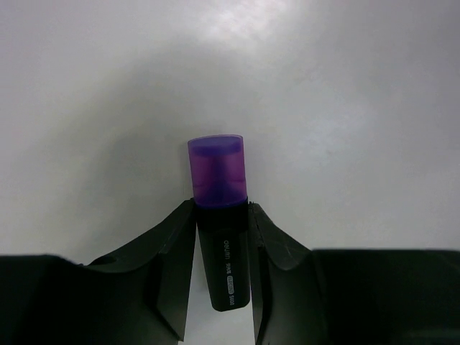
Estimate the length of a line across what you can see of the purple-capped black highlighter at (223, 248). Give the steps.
Actual size ~ 9.1 cm
Endpoints: (214, 136), (229, 309)
Apparent size = sqrt((229 - 214)**2 + (309 - 136)**2) = 174 px
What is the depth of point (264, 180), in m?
0.156
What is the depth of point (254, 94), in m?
0.140
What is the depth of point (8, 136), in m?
0.136
